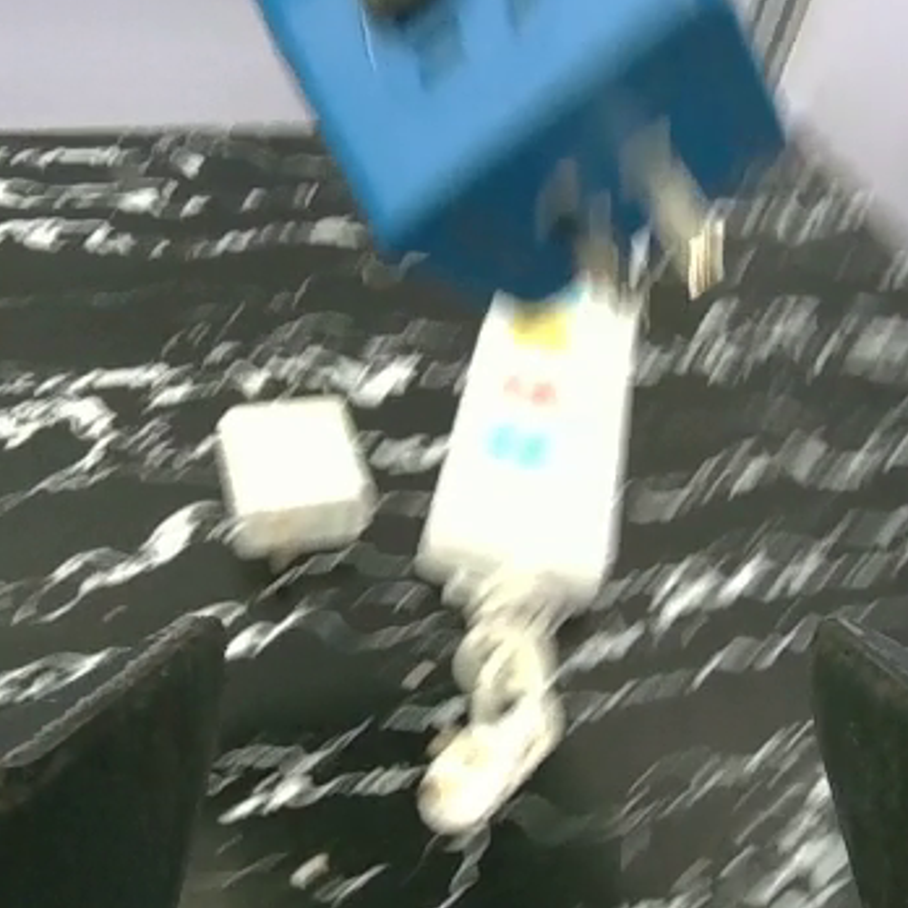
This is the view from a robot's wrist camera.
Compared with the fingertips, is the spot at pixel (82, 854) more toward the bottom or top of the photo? bottom
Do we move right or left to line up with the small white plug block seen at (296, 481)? left
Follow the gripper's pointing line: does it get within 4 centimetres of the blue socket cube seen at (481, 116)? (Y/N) N
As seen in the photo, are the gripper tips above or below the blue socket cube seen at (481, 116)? below
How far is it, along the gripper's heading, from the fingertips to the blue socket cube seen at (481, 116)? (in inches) 2.0
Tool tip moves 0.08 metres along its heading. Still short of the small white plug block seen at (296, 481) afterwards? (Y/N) Y
